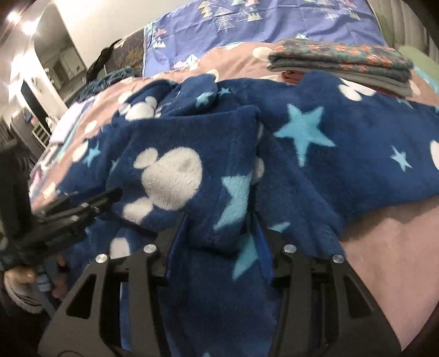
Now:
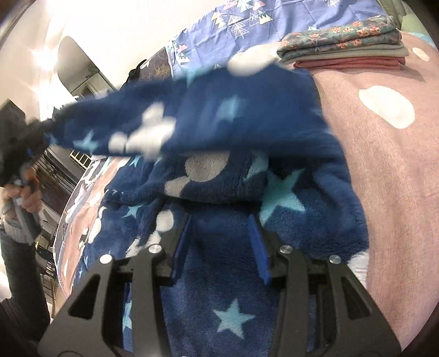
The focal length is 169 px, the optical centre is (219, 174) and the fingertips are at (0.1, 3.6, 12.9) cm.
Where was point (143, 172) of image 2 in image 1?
[98, 178]
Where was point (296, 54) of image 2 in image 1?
[290, 63]
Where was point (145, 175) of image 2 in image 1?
[101, 182]
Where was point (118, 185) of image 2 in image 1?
[70, 188]
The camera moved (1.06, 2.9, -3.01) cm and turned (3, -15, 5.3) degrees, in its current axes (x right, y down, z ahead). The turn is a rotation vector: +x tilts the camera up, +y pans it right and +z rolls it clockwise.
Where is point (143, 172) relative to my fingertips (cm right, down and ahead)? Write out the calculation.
Match in image 1: (98, 178)
Lens distortion: too large to triangulate
Estimated depth ≈ 27.4 cm
Right of the camera ≈ -13.4 cm
Down from the camera ≈ -0.3 cm
From the fingertips = (right, down, depth) − fingertips = (-13.4, -0.3, 27.4) − (0.1, 3.6, 12.9) = (-13.5, -3.9, 14.5) cm
Would the fingertips close on that exact spot? no
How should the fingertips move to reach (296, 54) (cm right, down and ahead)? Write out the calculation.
Match in image 1: (290, 63)
Lens distortion: too large to triangulate
Estimated depth ≈ 18.8 cm
Right of the camera ≈ 11.7 cm
Down from the camera ≈ -18.2 cm
From the fingertips = (right, down, depth) − fingertips = (11.7, -18.2, 18.8) − (0.1, 3.6, 12.9) = (11.6, -21.8, 5.9) cm
Would the fingertips close on that exact spot? no
